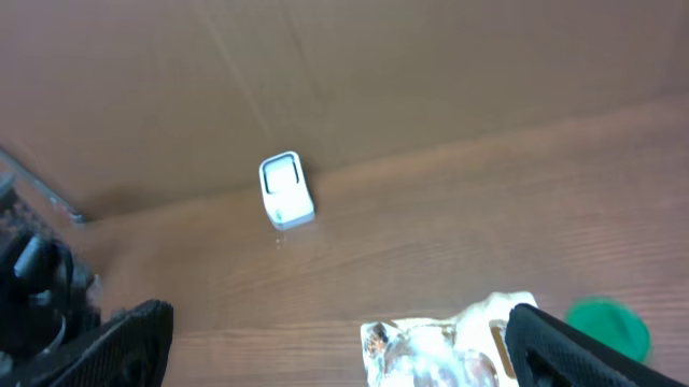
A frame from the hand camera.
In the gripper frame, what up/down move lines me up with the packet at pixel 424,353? In the end effector's frame, the vertical correction needed to align with the packet at pixel 424,353 is 0.283 m down.
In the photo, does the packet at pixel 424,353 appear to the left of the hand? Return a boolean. False
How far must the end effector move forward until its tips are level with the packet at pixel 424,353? Along the gripper's pointing direction, the packet at pixel 424,353 lies ahead of the fingertips by 0.232 m.
